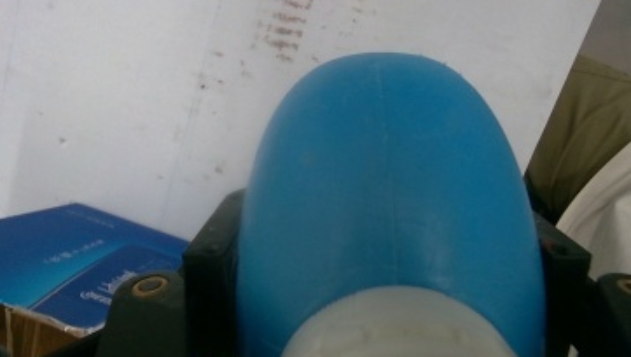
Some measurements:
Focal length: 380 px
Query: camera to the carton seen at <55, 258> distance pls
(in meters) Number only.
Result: 0.268
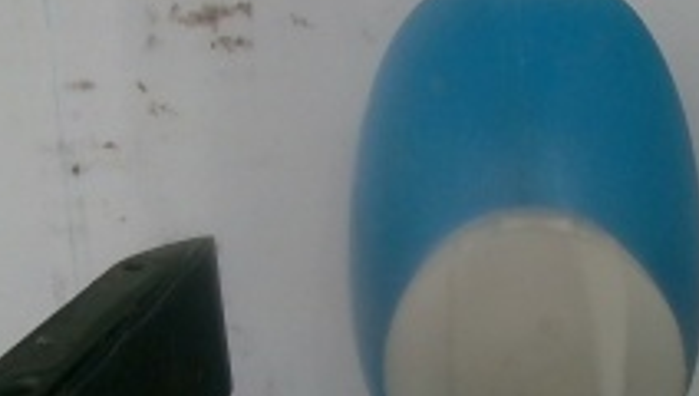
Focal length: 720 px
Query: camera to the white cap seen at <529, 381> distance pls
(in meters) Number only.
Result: 0.066
